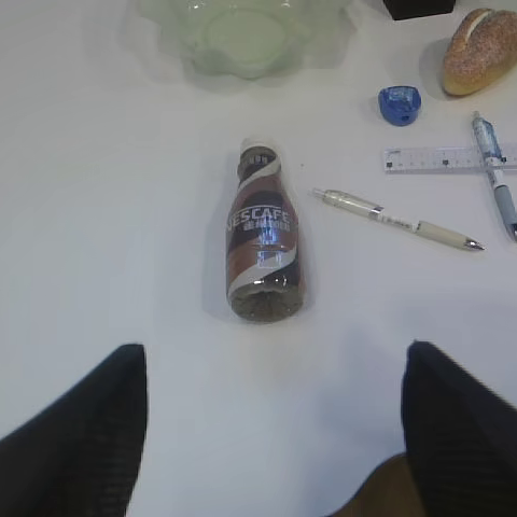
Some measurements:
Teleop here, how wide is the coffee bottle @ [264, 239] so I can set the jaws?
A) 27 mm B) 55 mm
B
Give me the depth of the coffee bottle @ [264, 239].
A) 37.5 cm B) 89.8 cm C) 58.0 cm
A
